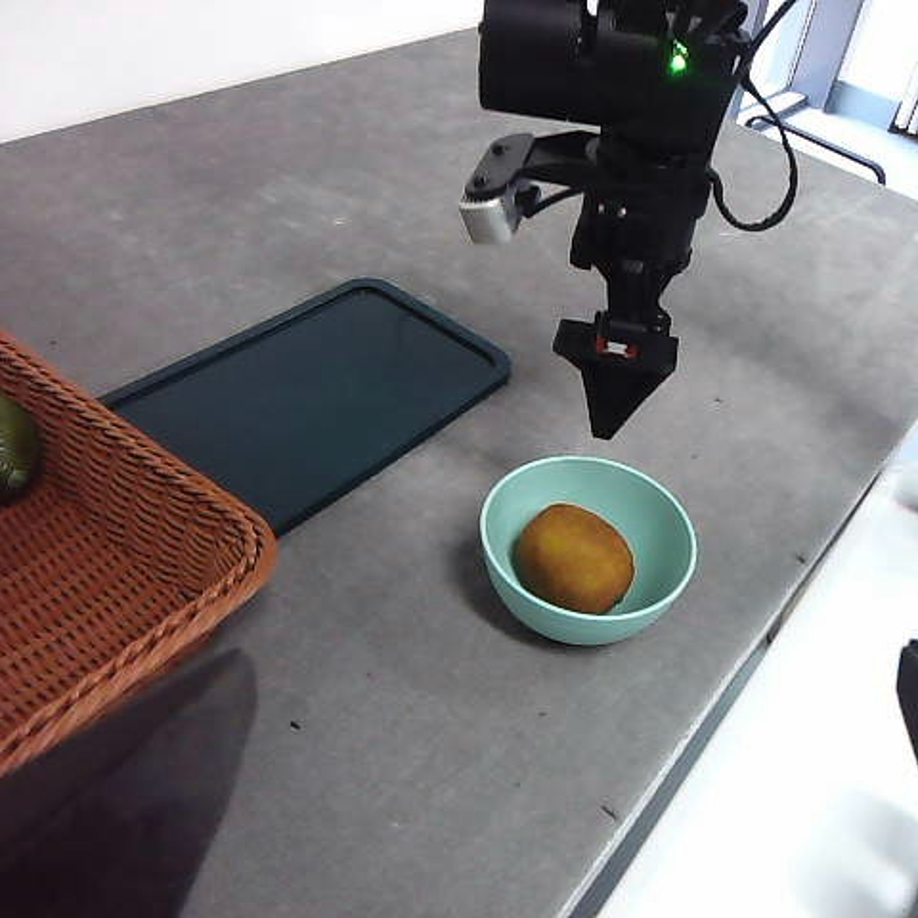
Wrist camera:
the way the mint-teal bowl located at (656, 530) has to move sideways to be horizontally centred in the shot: left.
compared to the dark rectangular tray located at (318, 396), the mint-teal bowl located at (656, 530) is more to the right in this shot.
